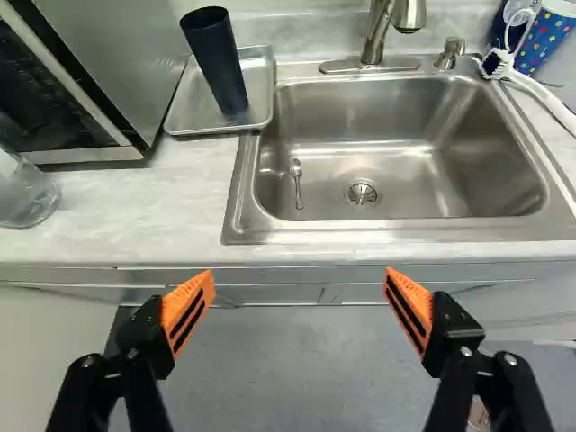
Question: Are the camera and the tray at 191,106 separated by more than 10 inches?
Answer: yes

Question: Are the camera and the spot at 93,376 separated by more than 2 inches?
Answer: yes

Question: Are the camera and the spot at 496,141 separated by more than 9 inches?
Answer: yes

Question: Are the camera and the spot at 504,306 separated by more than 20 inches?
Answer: yes

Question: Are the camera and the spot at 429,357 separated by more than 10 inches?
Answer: no

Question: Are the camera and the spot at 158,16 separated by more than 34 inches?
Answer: no

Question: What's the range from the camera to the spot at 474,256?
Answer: 13.1 inches

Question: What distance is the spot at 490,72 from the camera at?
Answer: 19.4 inches

